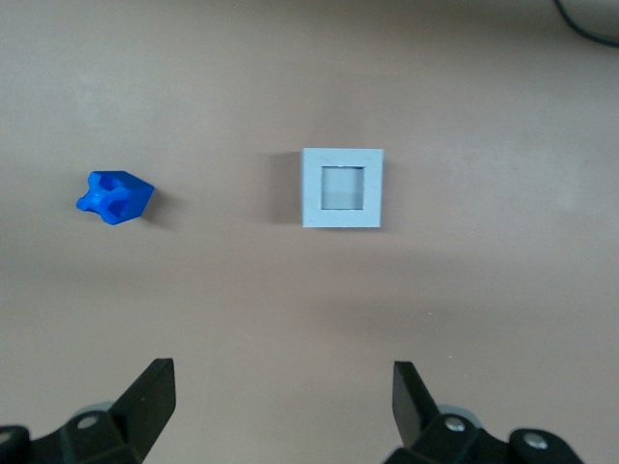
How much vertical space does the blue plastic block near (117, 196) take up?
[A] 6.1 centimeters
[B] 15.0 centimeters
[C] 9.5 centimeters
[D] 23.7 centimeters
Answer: [C] 9.5 centimeters
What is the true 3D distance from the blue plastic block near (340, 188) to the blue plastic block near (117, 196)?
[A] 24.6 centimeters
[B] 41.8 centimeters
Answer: [A] 24.6 centimeters
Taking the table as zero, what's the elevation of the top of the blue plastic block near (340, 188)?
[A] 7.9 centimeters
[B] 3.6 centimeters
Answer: [A] 7.9 centimeters
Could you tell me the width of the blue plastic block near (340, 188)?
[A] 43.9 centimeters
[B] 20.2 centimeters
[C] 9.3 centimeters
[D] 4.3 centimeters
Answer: [C] 9.3 centimeters
